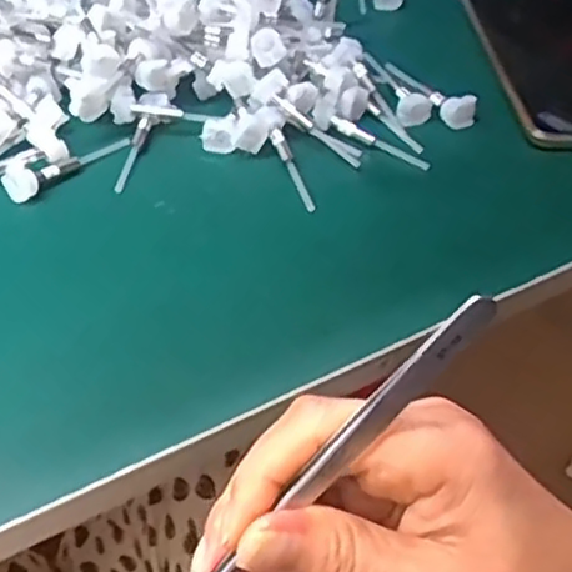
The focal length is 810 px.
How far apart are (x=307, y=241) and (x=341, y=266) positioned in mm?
21

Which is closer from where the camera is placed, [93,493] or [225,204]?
[93,493]

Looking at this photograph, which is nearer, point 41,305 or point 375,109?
point 41,305

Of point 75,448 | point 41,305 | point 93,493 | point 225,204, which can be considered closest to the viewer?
point 93,493

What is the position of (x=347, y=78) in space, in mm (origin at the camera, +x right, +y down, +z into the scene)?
(33, -113, 439)

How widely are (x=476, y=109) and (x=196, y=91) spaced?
0.516ft

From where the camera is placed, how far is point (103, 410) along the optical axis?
1.093 ft

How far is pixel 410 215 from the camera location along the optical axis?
1.302 feet

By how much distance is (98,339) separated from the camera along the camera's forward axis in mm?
351

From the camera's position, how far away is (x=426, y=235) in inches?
15.20

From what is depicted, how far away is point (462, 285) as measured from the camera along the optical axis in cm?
36.5

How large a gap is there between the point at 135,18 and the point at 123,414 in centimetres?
21.9

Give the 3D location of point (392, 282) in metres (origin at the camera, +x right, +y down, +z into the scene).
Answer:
(0.047, -0.002, 0.367)

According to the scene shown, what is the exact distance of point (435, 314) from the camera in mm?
351

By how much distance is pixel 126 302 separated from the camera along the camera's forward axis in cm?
36.2

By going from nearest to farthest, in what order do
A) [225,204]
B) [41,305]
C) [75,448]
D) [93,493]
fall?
[93,493] → [75,448] → [41,305] → [225,204]

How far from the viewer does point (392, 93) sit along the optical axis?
17.94 inches

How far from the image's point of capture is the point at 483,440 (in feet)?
0.785

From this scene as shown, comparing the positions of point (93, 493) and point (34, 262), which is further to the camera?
point (34, 262)

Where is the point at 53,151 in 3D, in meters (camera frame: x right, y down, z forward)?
(-0.116, -0.067, 0.393)

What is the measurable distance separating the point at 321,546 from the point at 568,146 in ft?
0.941

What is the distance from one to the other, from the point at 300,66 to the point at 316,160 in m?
0.058

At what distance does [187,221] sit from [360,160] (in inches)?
3.90
